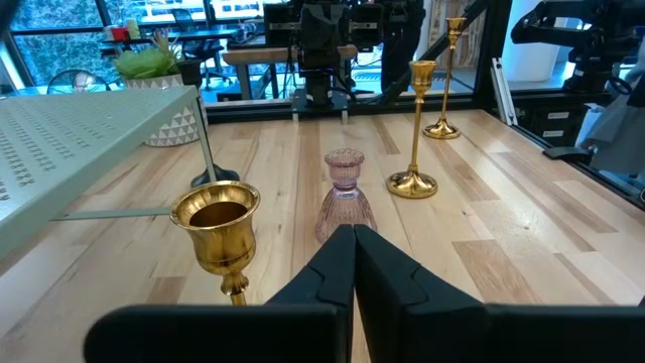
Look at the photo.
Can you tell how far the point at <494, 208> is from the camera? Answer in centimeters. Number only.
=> 39.0
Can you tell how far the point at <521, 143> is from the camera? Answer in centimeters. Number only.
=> 55.5
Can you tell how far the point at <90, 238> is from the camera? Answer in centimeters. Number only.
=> 37.9
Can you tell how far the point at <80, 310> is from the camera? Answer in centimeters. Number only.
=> 28.6
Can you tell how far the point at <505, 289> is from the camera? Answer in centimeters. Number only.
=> 28.2
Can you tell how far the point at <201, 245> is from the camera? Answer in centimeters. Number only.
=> 11.7
